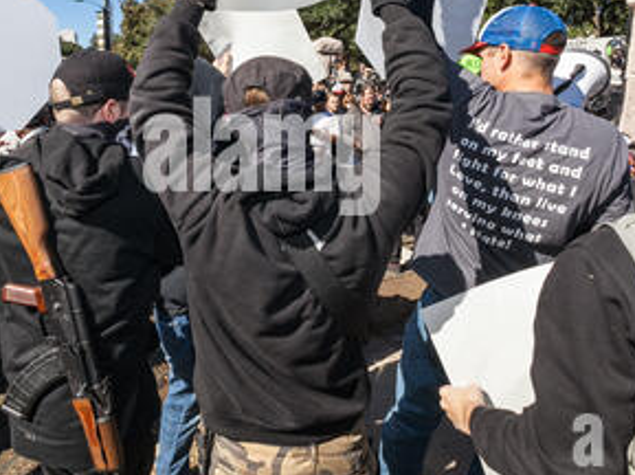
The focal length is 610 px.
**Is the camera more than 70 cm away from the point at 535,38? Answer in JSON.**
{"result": true}

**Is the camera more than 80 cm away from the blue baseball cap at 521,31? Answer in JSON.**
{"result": true}

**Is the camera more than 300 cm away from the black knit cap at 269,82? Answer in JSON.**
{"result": false}

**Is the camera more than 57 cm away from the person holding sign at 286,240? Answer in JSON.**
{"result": true}

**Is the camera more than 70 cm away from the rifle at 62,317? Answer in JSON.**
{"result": true}

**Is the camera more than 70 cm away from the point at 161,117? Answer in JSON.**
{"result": true}

